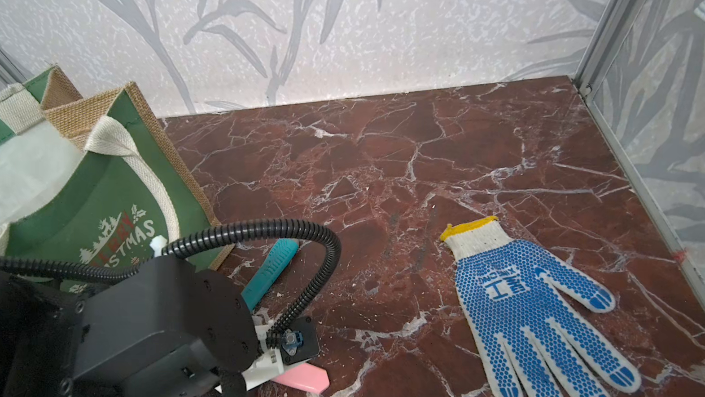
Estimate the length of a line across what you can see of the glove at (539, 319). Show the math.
Real size ≈ 14.9 cm
Endpoints: (475, 341), (612, 296)
Size in the image = √((612 − 475)² + (341 − 296)²) = 144 px
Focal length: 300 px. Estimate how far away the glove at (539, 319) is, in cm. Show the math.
Depth = focal length × real size / size in the image = 300 × 14.9 / 144 = 31.0 cm
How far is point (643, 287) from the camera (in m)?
0.33
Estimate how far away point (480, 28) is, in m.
0.54
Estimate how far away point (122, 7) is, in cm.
58.0
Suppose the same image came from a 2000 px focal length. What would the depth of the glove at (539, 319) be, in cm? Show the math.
Depth = focal length × real size / size in the image = 2000 × 14.9 / 144 = 206.9 cm
